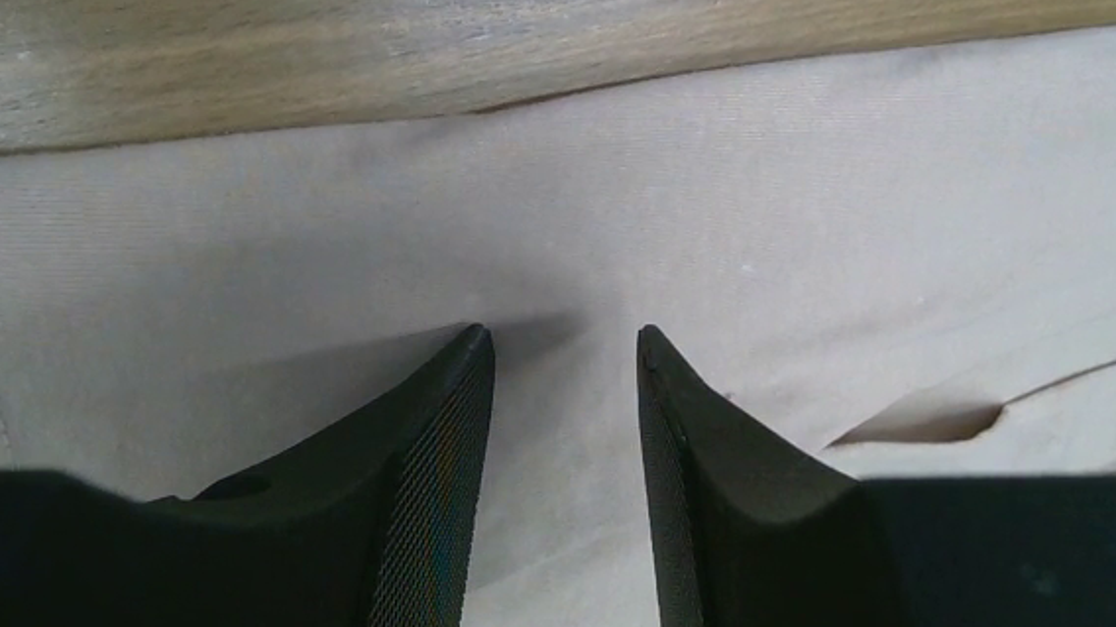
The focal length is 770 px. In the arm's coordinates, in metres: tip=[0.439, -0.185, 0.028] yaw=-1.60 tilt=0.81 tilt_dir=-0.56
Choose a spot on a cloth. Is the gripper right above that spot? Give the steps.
Cloth: pixel (892, 246)
Where the gripper would land: (534, 327)
Offset right in the picture ≈ 0.107 m
Offset up in the picture ≈ 0.006 m
Picture right, in the arm's axes = (cos(yaw), sin(yaw)) = (cos(-1.60), sin(-1.60)) = (-0.029, -1.000)
Picture up, in the arm's axes = (-sin(yaw), cos(yaw)) = (1.000, -0.029)
Move = offset right × picture right + offset up × picture up = 0.107 × (-0.029, -1.000) + 0.006 × (1.000, -0.029) = (0.003, -0.107) m
Target = tip + move = (0.439, -0.185) + (0.003, -0.107) = (0.442, -0.292) m
Distance to move = √(0.003² + (-0.107)²) = 0.107 m
Lined up (within 0.02 m)? 0.107 ≥ 0.02, so no
